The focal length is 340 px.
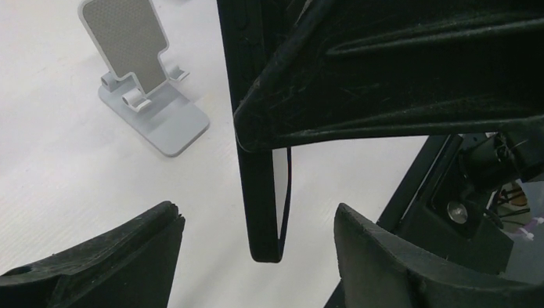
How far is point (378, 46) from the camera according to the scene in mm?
86

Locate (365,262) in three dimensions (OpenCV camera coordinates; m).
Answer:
(0.026, 0.031, 0.095)

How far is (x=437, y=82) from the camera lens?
0.088 metres

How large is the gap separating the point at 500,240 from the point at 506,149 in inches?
5.06

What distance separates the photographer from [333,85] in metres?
0.094

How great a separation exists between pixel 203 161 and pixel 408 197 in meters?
0.258

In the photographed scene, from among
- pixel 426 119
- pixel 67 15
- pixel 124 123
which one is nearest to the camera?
pixel 426 119

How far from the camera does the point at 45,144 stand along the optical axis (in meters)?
0.322

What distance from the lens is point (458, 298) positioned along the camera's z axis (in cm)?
4.8

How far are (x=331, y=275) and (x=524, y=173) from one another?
246 millimetres

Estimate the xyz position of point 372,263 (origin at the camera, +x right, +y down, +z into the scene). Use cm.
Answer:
(2.6, 2.9, 8.8)

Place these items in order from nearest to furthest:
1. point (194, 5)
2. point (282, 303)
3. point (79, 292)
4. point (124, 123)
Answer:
point (79, 292) → point (282, 303) → point (124, 123) → point (194, 5)

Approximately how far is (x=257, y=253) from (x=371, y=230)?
0.159 ft

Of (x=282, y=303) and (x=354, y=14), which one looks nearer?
(x=354, y=14)

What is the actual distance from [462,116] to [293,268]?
28.6 centimetres

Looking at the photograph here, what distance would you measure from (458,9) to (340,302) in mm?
322

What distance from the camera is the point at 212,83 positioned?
41.2 centimetres

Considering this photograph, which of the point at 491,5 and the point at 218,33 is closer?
the point at 491,5

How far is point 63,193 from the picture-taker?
1.010 feet

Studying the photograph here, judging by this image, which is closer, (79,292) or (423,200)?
(79,292)

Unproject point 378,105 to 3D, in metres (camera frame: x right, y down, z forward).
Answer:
(0.029, -0.013, 0.094)

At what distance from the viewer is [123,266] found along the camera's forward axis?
0.088 m

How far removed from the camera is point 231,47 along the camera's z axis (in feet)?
0.325
